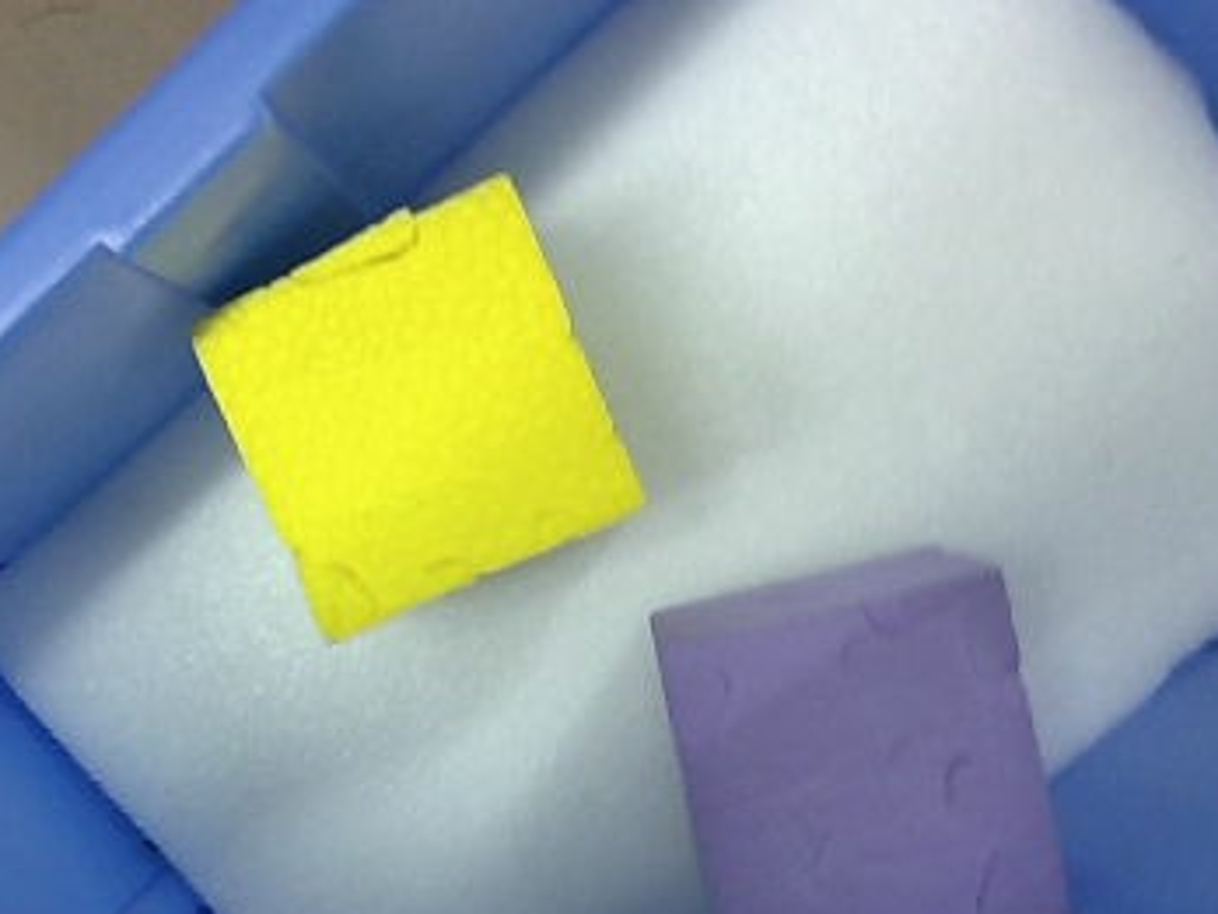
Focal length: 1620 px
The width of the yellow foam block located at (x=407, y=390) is 0.058 m.
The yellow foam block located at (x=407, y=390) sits 0.271 m from the camera.
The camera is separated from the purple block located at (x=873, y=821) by 0.276 m.
